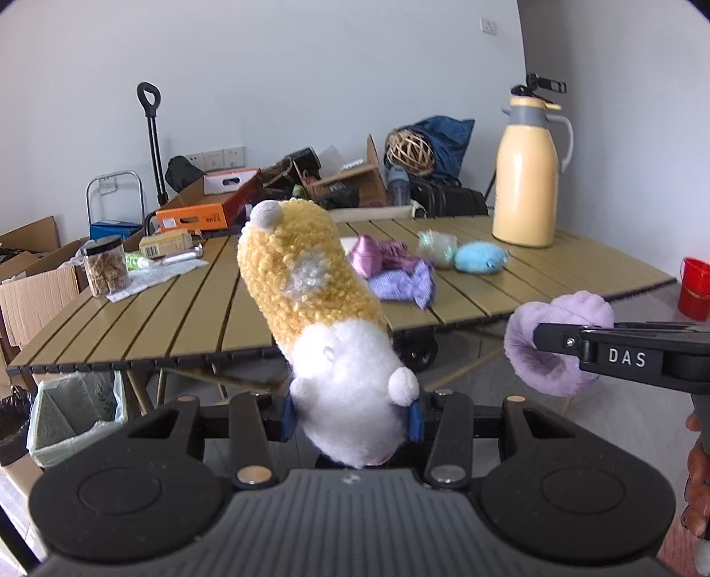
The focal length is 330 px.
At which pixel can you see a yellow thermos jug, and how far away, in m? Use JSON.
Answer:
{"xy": [528, 177], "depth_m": 0.559}

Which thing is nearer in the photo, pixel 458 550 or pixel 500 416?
pixel 458 550

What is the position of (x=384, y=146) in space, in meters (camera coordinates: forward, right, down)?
(1.310, 0.133, -0.642)

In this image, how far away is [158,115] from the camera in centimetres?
104.5

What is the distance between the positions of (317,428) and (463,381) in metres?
0.97

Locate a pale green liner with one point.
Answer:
[71,417]

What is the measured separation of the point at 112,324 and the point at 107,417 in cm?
34.6

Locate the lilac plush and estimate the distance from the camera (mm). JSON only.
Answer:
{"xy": [523, 339], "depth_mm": 217}

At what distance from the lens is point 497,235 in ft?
2.16

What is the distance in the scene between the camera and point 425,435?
0.10 metres

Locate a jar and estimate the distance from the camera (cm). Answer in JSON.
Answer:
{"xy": [104, 266], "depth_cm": 46.1}

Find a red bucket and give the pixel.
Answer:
[694,288]

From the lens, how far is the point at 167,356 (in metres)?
0.31

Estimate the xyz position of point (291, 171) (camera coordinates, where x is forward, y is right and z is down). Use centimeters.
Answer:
(111.8, -22.2, -44.8)

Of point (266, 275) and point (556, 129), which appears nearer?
point (266, 275)

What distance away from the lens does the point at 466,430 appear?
0.256 feet

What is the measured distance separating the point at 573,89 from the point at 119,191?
3086 mm

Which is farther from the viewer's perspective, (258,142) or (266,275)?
(258,142)

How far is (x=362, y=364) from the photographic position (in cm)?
12.6

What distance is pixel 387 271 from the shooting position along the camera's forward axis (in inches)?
16.38

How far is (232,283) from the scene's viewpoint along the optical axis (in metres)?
0.49

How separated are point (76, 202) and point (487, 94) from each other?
198.3cm
